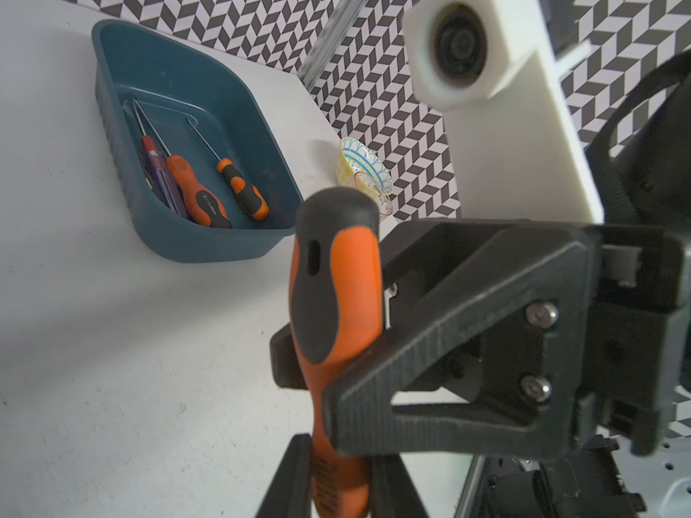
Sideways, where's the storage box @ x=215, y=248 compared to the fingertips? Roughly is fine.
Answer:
Approximately 9 cm to the left.
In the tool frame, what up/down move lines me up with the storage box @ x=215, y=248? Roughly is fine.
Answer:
The gripper should go 4 cm down.
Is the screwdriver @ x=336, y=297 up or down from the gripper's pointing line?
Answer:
It's up in the gripper's frame.
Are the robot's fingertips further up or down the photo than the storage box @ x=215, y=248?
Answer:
In the photo, the robot's fingertips appear further down.
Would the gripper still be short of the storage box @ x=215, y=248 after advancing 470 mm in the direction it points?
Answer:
no
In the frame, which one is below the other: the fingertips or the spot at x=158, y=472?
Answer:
The spot at x=158, y=472 appears below the fingertips in the frame.
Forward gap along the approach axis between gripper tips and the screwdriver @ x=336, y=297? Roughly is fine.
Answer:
1 cm or so.
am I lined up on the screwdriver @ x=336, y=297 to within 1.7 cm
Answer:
no
